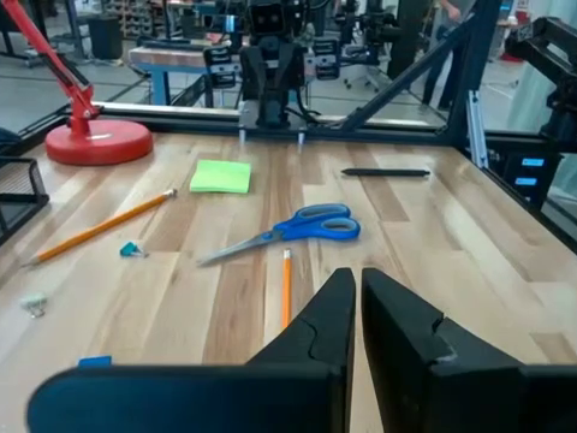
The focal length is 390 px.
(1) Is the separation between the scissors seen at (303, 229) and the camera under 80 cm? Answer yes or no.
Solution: yes
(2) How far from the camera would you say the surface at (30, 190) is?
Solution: 51.3 cm
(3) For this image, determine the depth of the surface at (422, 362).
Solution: 5.8 cm
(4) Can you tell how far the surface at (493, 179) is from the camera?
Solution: 61.0 cm
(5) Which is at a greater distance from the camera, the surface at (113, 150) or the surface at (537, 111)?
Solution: the surface at (537, 111)
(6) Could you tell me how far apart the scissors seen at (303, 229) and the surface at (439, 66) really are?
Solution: 46.6 cm
